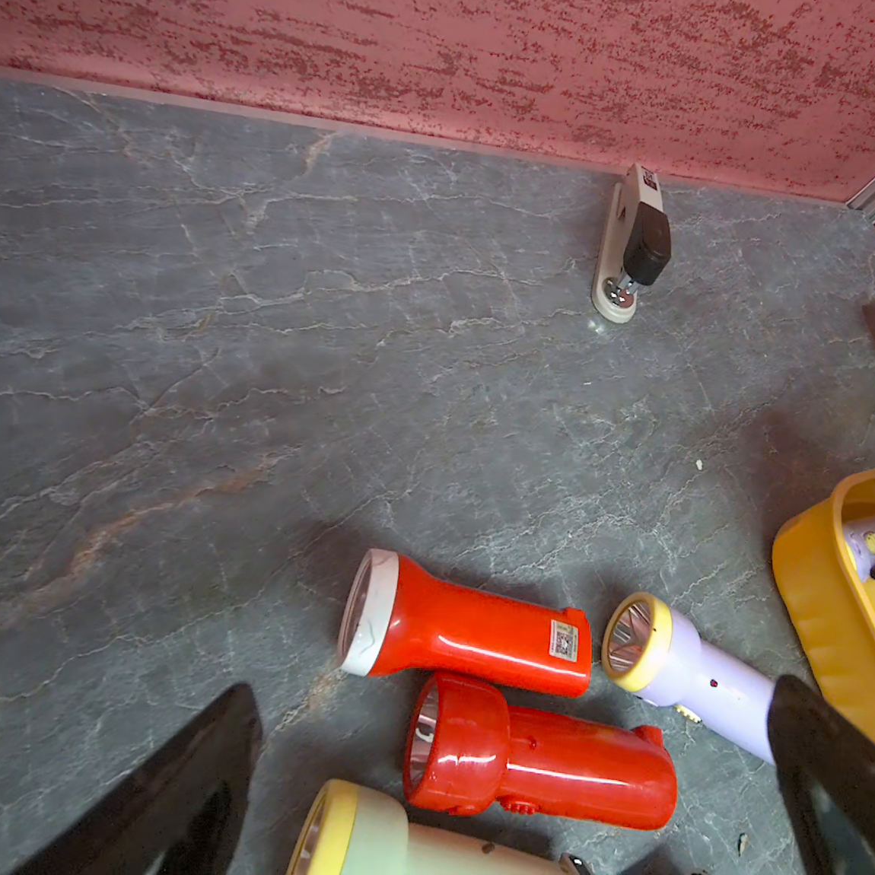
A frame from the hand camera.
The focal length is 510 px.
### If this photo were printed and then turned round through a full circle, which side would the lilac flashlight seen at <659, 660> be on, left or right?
Right.

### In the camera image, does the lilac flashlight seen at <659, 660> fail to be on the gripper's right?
No.

